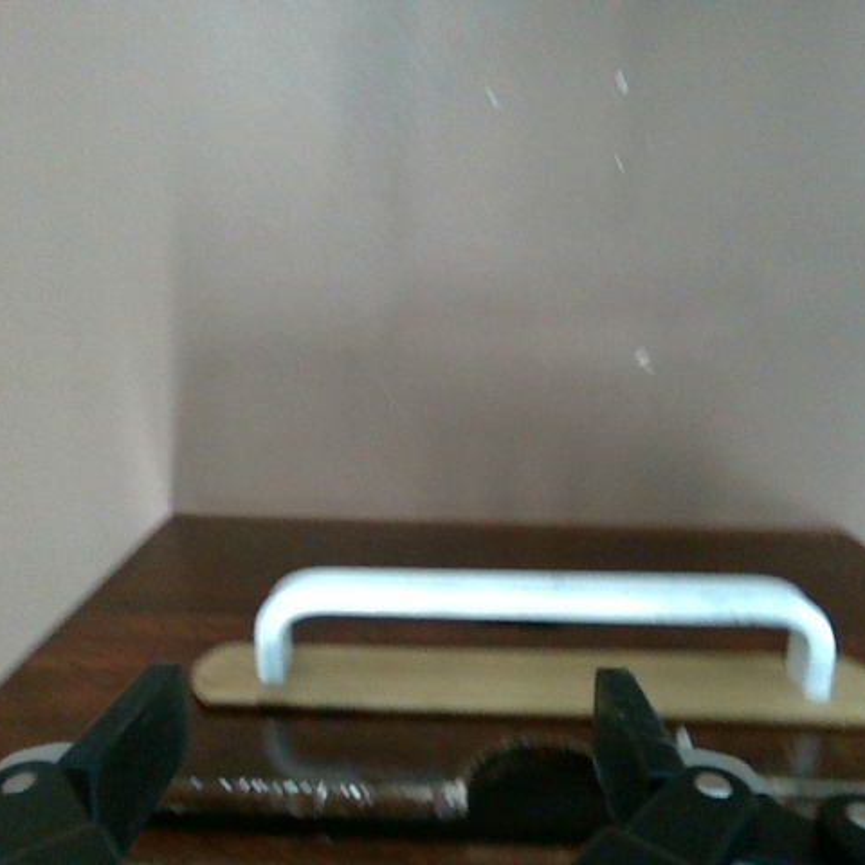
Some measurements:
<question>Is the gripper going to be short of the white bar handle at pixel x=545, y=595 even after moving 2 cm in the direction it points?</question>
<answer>yes</answer>
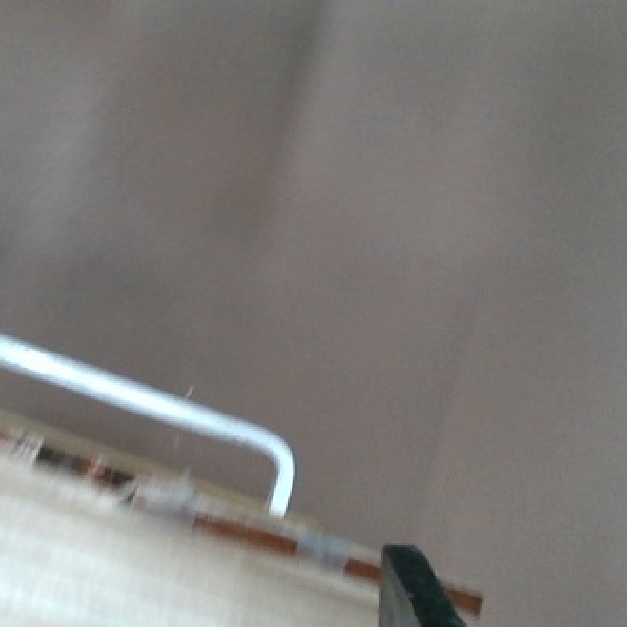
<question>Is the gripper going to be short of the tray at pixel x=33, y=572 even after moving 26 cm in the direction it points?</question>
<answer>no</answer>
